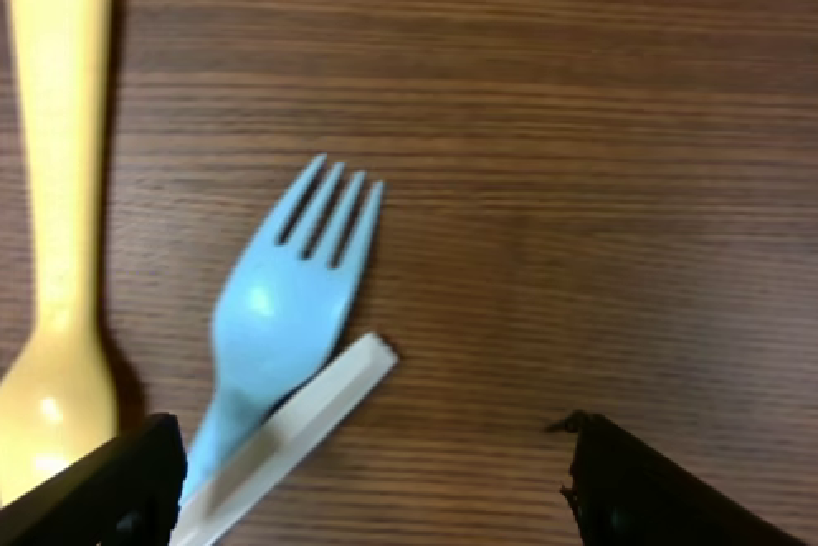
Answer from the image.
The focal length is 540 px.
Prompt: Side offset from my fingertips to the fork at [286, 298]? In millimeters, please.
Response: 20 mm left

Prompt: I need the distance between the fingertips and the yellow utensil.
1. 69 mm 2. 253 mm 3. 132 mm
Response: 1.

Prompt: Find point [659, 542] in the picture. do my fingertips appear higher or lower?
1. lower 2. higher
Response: 2.

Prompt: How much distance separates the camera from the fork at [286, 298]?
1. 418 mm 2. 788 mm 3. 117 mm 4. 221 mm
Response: 3.

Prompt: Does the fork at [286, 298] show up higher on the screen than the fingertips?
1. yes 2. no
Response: 1.

